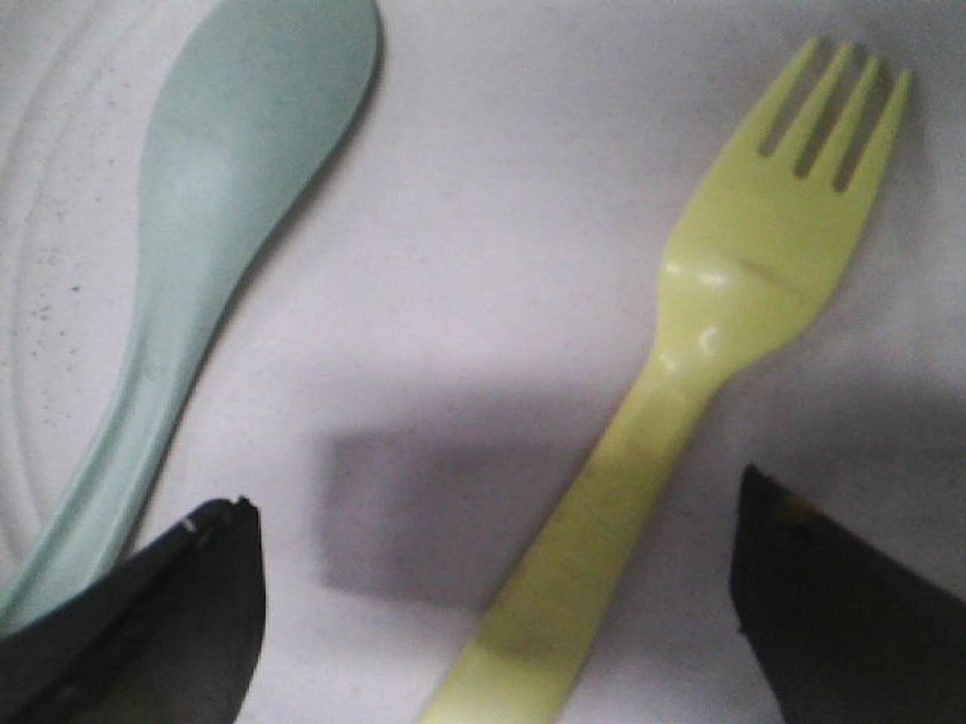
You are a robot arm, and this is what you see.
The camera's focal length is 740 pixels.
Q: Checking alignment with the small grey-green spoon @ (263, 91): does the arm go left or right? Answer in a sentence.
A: To grasp the small grey-green spoon @ (263, 91), the jaws have to slide left.
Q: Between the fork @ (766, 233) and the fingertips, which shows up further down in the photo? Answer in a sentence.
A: The fingertips are further down in the photo.
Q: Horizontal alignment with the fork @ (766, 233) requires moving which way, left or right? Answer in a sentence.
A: Measured against the claw, the fork @ (766, 233) lies right.
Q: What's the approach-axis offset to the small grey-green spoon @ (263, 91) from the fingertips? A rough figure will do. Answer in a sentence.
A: Looking down the gripper's axis, the fingertips are behind the small grey-green spoon @ (263, 91) by 4 cm.
